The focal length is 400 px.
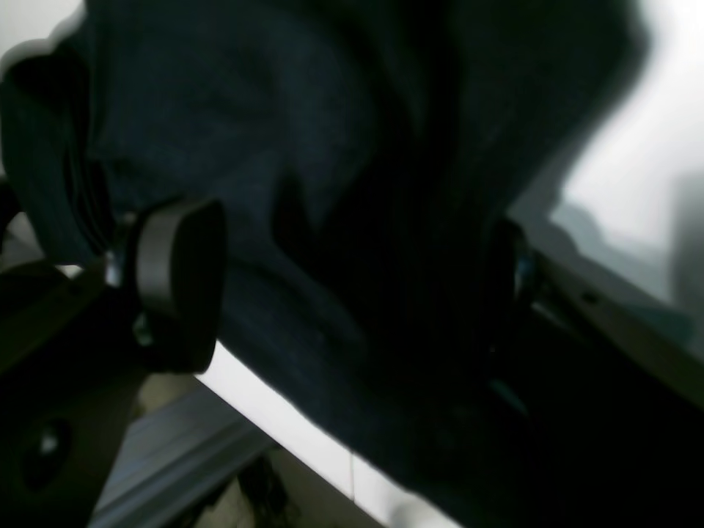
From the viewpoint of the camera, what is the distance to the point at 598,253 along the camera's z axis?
0.093 meters

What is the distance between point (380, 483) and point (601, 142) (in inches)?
6.57

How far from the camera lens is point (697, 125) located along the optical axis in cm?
7.9

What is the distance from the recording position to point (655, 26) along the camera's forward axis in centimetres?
7.8

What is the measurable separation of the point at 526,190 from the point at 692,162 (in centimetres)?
3.1

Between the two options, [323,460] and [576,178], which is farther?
[323,460]

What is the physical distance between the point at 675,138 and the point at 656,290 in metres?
0.033

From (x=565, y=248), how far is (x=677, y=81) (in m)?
0.037

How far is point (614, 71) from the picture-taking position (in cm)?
7.4

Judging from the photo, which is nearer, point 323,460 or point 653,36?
point 653,36

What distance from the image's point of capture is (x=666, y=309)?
9.2 centimetres

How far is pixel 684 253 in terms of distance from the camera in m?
0.087

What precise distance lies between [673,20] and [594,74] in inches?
0.83

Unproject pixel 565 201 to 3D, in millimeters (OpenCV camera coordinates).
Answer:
(44, -13, 85)

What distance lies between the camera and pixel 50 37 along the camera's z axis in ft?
0.898

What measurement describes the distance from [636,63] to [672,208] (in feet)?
0.098

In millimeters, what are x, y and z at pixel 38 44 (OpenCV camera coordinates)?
(-241, -169, 294)

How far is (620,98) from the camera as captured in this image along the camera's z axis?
77mm

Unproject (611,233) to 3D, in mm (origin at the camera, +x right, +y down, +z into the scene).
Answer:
(58, -7, 94)

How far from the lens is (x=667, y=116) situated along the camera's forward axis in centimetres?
8.1
